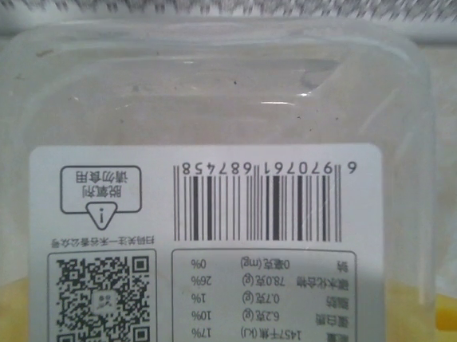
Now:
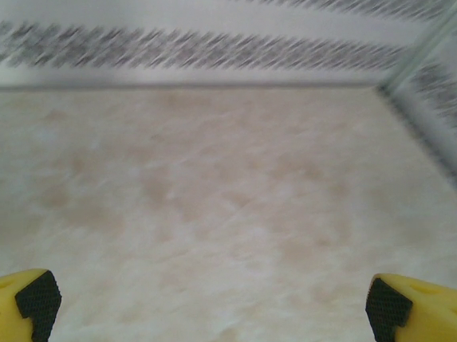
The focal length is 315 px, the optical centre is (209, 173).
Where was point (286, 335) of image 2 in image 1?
out of view
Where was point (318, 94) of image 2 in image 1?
[441, 57]
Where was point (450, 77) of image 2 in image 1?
out of view
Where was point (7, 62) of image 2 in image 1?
[53, 3]
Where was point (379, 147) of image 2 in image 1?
out of view
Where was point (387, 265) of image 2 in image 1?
out of view
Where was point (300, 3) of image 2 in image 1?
out of view
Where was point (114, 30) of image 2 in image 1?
out of view
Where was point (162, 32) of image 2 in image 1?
out of view
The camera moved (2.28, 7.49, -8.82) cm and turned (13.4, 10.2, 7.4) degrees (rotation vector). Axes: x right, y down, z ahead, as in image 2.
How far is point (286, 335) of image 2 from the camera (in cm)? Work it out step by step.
In image 1: out of view, so can't triangulate
Depth by eye ≈ 38.3 cm
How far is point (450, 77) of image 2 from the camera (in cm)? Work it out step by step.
In image 1: out of view, so can't triangulate
Depth by eye ≈ 70.4 cm
